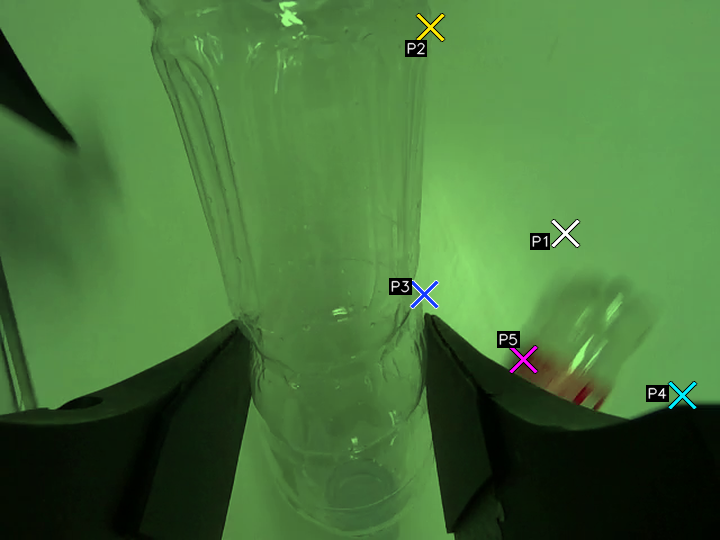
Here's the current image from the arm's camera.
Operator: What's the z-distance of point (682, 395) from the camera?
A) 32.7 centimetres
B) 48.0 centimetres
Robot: A
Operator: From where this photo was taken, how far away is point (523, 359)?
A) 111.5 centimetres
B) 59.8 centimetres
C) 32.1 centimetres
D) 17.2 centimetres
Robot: C
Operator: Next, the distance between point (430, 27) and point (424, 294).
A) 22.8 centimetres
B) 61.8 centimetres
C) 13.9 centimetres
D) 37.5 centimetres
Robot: A
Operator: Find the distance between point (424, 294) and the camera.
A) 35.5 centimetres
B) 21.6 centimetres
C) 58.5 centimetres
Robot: A
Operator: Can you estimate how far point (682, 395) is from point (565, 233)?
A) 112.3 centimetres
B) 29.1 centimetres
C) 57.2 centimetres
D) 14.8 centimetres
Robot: D
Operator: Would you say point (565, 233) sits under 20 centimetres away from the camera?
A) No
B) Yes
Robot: A
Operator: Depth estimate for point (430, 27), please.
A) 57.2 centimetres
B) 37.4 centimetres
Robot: B
